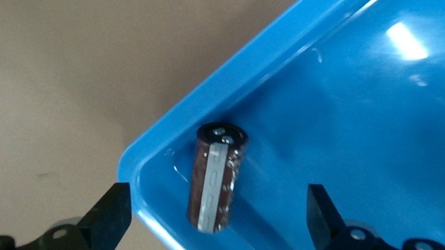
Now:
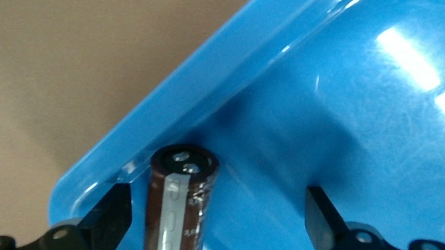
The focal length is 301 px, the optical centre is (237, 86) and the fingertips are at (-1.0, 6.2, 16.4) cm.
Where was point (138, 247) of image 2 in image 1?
[183, 201]
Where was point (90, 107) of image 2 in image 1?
[143, 93]
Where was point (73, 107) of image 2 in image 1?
[129, 93]
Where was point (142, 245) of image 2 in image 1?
[187, 199]
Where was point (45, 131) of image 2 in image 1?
[101, 108]
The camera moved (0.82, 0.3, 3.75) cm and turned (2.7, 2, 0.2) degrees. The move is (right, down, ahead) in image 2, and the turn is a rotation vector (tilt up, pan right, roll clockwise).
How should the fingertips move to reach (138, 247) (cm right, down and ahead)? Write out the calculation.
Match in image 1: (183, 201)
Lens distortion: small
With the camera's turn undone = (183, 201) rotated by (-2.7, -2, -0.2) degrees = (171, 219)
Shift in x = 171 - 138 = 33 px
Pixels from centre = 171 - 237 = -66 px
Depth = (focal length * move right - pixels from centre * move ahead) / shift = (301 * 0.82 - (-66) * 3.75) / 33 = (246.82 - (-247.5)) / 33 = 494.32 / 33 = 15.0 cm
Right of the camera = (x - centre x) * depth / focal length = (138 - 237) * 15.0 / 301 = -4.9 cm
Down from the camera = (y - centre y) * depth / focal length = (247 - 86) * 15.0 / 301 = 8.0 cm
Offset = (right, down, depth) - fingertips = (-4.9, 8.0, 15.0) - (-1.0, 6.2, 16.4) = (-3.9, 1.8, -1.4) cm
Would closing now pinch that exact spot? maybe
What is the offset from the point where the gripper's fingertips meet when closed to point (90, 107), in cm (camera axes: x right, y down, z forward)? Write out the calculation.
Match in image 1: (143, 93)
Lens distortion: small
With the camera's turn undone = (143, 93) rotated by (-2.7, -2, -0.2) degrees = (131, 108)
Shift in x = 131 - 90 = 41 px
Pixels from centre = 131 - 237 = -106 px
Depth = (focal length * move right - pixels from centre * move ahead) / shift = (301 * 0.82 - (-106) * 3.75) / 41 = (246.82 - (-397.5)) / 41 = 644.32 / 41 = 15.7 cm
Right of the camera = (x - centre x) * depth / focal length = (90 - 237) * 15.7 / 301 = -7.7 cm
Down from the camera = (y - centre y) * depth / focal length = (107 - 86) * 15.7 / 301 = 1.1 cm
Offset = (right, down, depth) - fingertips = (-7.7, 1.1, 15.7) - (-1.0, 6.2, 16.4) = (-6.7, -5.1, -0.7) cm
Would closing now pinch that exact spot? no
